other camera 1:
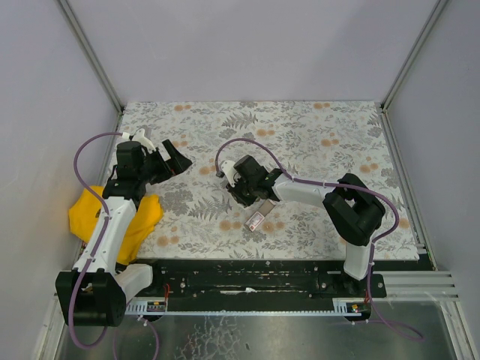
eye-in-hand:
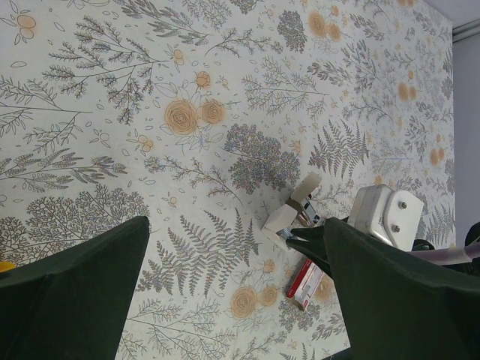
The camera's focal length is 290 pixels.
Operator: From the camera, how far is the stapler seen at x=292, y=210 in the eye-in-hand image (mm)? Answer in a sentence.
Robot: The camera is separated from the stapler seen at x=292, y=210 in the eye-in-hand image by 321 mm.
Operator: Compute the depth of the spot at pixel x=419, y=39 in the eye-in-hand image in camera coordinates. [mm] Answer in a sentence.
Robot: In camera coordinates, the spot at pixel x=419, y=39 in the eye-in-hand image has a depth of 645 mm.
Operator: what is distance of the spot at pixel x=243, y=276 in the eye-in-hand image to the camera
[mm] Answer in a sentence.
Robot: The spot at pixel x=243, y=276 in the eye-in-hand image sits 367 mm from the camera.
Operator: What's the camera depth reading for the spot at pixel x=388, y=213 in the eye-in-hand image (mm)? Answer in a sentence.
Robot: The spot at pixel x=388, y=213 in the eye-in-hand image lies at roughly 211 mm from the camera.
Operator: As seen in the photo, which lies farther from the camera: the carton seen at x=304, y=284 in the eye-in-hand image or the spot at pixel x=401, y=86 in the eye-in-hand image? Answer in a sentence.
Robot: Between the spot at pixel x=401, y=86 in the eye-in-hand image and the carton seen at x=304, y=284 in the eye-in-hand image, the one that lies farther from the camera is the spot at pixel x=401, y=86 in the eye-in-hand image.
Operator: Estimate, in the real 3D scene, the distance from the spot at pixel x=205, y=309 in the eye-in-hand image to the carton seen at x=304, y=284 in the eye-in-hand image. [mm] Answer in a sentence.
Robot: The 3D distance between the spot at pixel x=205, y=309 in the eye-in-hand image and the carton seen at x=304, y=284 in the eye-in-hand image comes to 143 mm.
